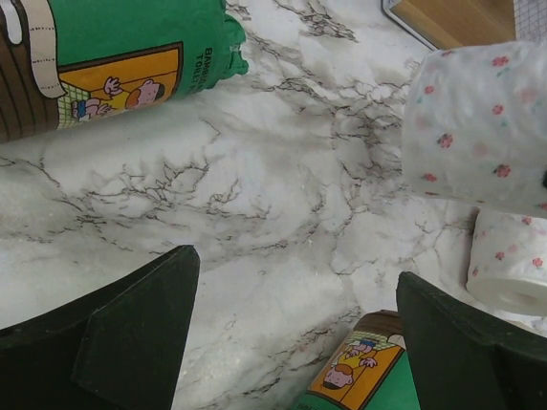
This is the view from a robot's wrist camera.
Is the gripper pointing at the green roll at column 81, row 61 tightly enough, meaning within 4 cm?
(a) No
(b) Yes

(a)

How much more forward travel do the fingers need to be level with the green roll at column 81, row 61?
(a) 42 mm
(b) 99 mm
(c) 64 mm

(c)

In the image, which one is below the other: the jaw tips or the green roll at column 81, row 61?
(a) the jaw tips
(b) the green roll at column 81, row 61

(a)

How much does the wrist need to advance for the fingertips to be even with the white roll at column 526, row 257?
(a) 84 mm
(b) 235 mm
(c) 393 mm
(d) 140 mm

(d)

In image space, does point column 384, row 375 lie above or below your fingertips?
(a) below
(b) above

(a)

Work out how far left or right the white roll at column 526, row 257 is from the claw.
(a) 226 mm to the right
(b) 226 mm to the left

(a)

